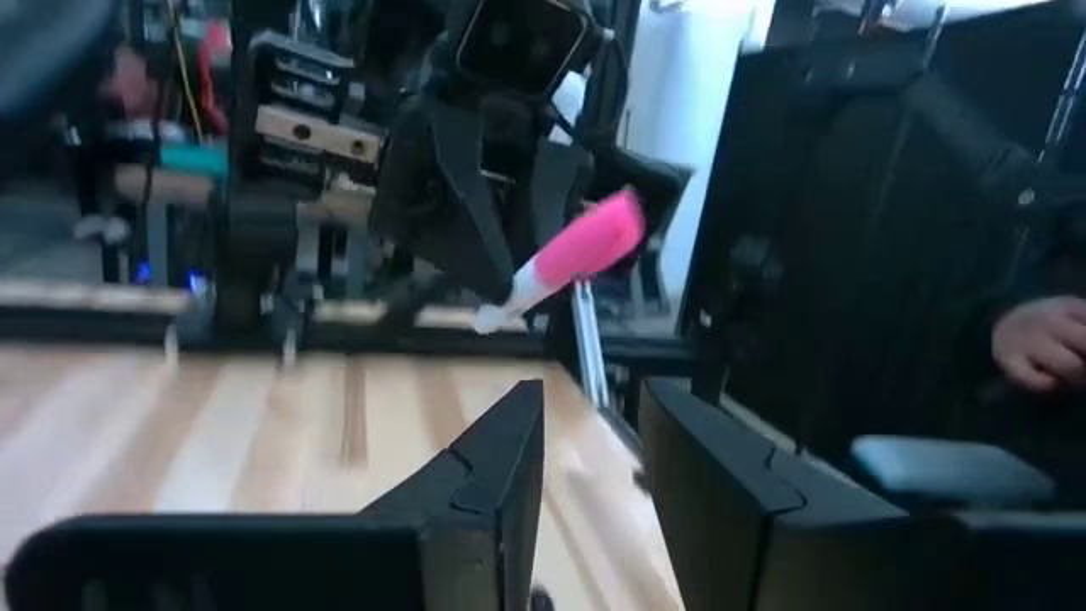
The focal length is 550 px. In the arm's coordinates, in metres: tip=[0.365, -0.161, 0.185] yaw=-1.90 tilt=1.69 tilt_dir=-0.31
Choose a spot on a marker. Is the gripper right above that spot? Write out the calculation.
Marker: at (584, 246)
Where the gripper would land: below the picture
Error right in the picture ≈ -0.004 m
Error up in the picture ≈ 0.045 m
Picture right, in the arm's axes = (cos(yaw), sin(yaw)) = (cos(-1.90), sin(-1.90)) = (-0.323, -0.946)
Picture up, in the arm's axes = (-sin(yaw), cos(yaw)) = (0.946, -0.323)
Move = error right · picture right + error up · picture up = -0.004 · (-0.323, -0.946) + 0.045 · (0.946, -0.323) = (0.044, -0.011) m
New position = tip + move = (0.365, -0.161) + (0.044, -0.011) = (0.409, -0.172) m
Distance to move = √(0.044² + (-0.011)²) = 0.045 m
Lined up (within 0.02 m)? 0.045 ≥ 0.02, so no
